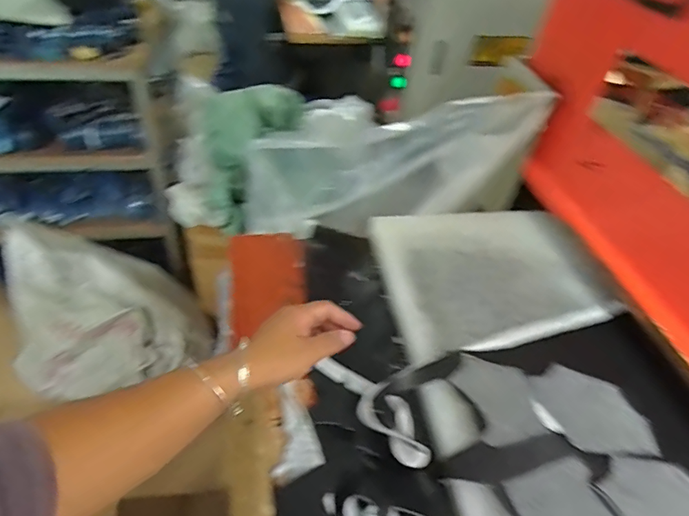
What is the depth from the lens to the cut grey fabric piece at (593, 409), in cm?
57.7
